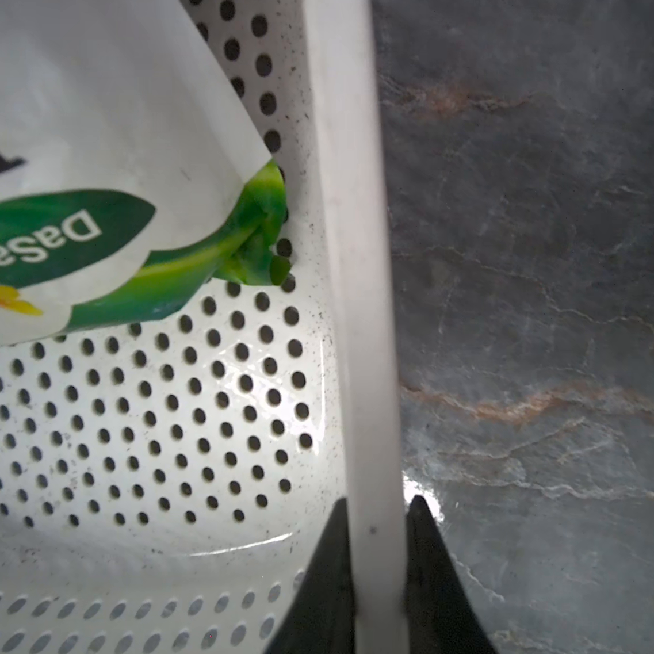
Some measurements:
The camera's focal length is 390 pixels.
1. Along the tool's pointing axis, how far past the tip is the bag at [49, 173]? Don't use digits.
fifteen millimetres
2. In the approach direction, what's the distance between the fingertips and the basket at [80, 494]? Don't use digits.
fifty-four millimetres
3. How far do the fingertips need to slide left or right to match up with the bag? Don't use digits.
left by sixty-five millimetres
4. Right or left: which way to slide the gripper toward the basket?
left
